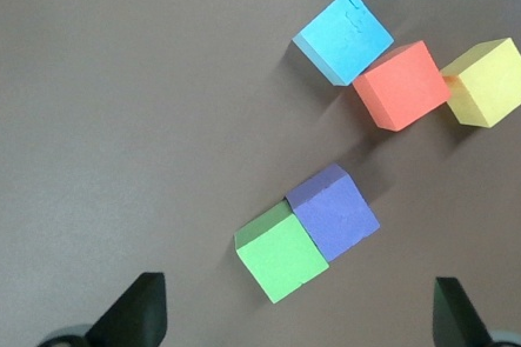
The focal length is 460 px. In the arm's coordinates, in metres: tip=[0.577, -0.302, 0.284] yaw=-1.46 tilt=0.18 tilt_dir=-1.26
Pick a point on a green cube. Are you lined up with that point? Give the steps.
Green cube: pixel (284, 253)
Where the gripper would land: (267, 177)
Gap right in the image ≈ 0.011 m
Gap up in the image ≈ -0.059 m
Image right, in the arm's axes = (cos(yaw), sin(yaw)) = (cos(-1.46), sin(-1.46)) = (0.111, -0.994)
Image up, in the arm's axes = (-sin(yaw), cos(yaw)) = (0.994, 0.111)
Move = gap right · image right + gap up · image up = 0.011 · (0.111, -0.994) + (-0.059) · (0.994, 0.111) = (-0.057, -0.017) m
New position = tip + move = (0.577, -0.302) + (-0.057, -0.017) = (0.520, -0.319) m
Length of the move = √((-0.057)² + (-0.017)²) = 0.059 m
Lined up (within 0.02 m)? 0.059 ≥ 0.02, so no
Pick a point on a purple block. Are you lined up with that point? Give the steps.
Purple block: pixel (334, 211)
Where the gripper would land: (267, 177)
Gap right in the image ≈ 0.056 m
Gap up in the image ≈ -0.023 m
Image right, in the arm's axes = (cos(yaw), sin(yaw)) = (cos(-1.46), sin(-1.46)) = (0.111, -0.994)
Image up, in the arm's axes = (-sin(yaw), cos(yaw)) = (0.994, 0.111)
Move = gap right · image right + gap up · image up = 0.056 · (0.111, -0.994) + (-0.023) · (0.994, 0.111) = (-0.017, -0.058) m
New position = tip + move = (0.577, -0.302) + (-0.017, -0.058) = (0.560, -0.360) m
Length of the move = √((-0.017)² + (-0.058)²) = 0.060 m
Lined up (within 0.02 m)? 0.060 ≥ 0.02, so no
